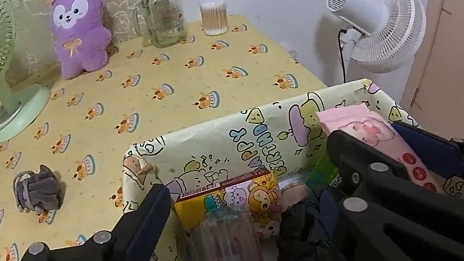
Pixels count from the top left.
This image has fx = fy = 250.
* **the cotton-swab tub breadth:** 5.5 centimeters.
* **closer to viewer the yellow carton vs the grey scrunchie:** The yellow carton.
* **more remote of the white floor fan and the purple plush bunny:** The white floor fan.
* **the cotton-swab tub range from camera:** 49.0 centimeters.
